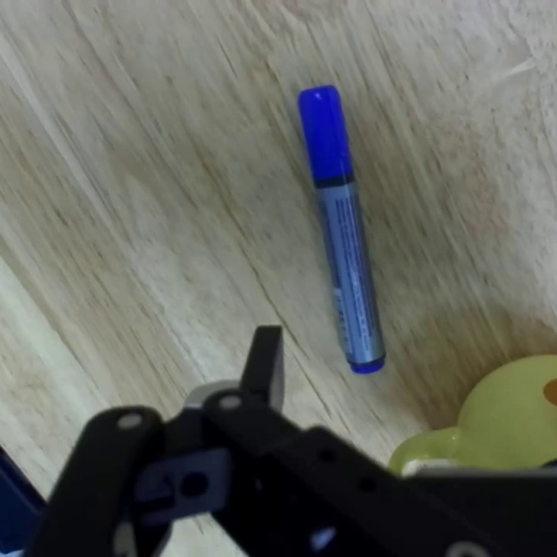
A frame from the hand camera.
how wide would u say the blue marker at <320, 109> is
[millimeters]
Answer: Just about 17 mm.
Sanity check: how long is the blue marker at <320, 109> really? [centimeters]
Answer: Around 12.7 cm long.
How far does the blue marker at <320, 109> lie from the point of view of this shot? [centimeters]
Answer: Roughly 22.6 cm.
